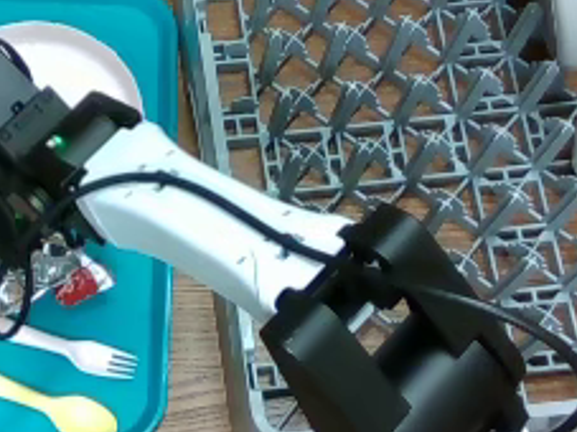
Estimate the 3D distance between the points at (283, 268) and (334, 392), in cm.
6.6
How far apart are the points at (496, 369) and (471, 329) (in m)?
0.03
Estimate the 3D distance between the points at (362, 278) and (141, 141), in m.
0.16
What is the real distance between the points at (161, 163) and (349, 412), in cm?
18.3
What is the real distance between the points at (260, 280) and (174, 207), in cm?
7.9
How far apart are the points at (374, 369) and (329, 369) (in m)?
0.02
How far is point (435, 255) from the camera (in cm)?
54.1
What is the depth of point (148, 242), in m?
0.65
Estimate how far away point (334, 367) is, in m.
0.52
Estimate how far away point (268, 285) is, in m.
0.55
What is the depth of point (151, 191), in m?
0.63
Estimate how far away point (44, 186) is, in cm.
69.8
